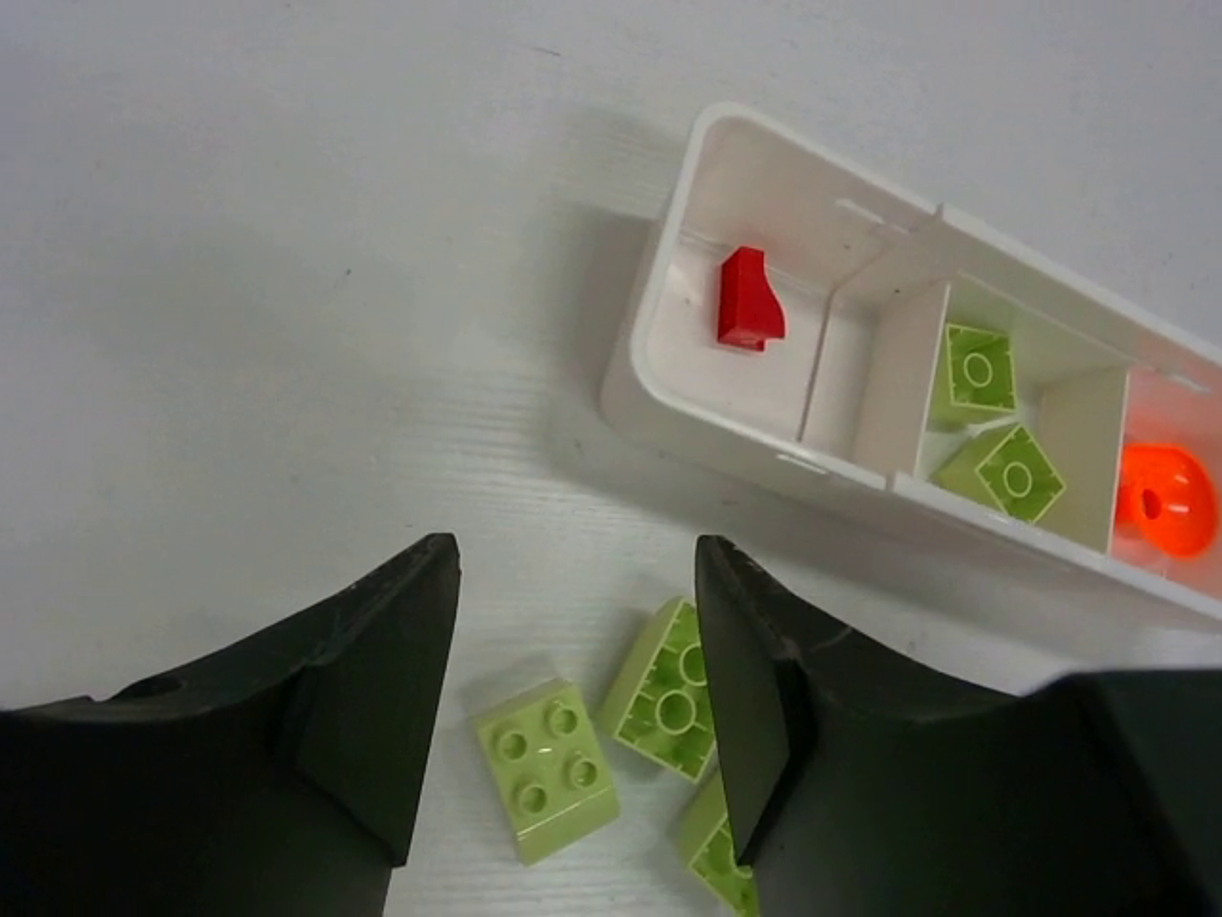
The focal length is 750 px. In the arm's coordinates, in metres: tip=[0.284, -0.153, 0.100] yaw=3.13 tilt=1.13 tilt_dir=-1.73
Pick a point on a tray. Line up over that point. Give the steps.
Tray: pixel (659, 394)
Going straight down, the gripper lands at: (506, 580)
Offset right in the picture: about 0.029 m
Offset up in the picture: about 0.046 m
Picture right, in the arm's axes = (cos(yaw), sin(yaw)) = (cos(3.13), sin(3.13)) = (-1.000, 0.012)
Picture up, in the arm's axes = (-sin(yaw), cos(yaw)) = (-0.012, -1.000)
Move = offset right * picture right + offset up * picture up = 0.029 * (-1.000, 0.012) + 0.046 * (-0.012, -1.000) = (-0.030, -0.046) m
Target = tip + move = (0.284, -0.153) + (-0.030, -0.046) = (0.254, -0.199) m
Distance to move = sqrt((-0.030)^2 + (-0.046)^2) = 0.055 m
Lined up before moving (within 0.02 m)? 0.055 >= 0.02, so no
